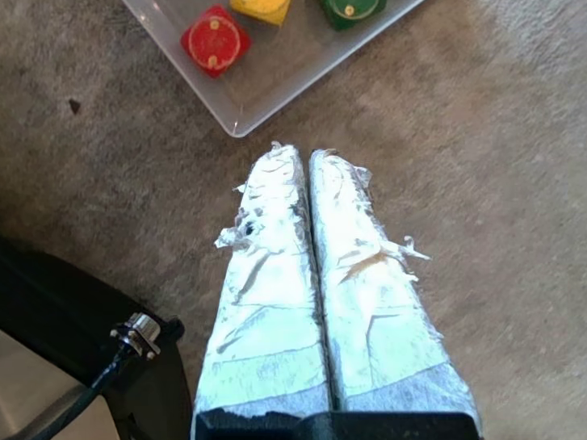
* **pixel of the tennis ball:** Not visible.
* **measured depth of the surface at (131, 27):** 489 millimeters.
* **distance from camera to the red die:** 447 millimeters.
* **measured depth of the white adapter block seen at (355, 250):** Not in the image.
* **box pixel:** (257, 115)
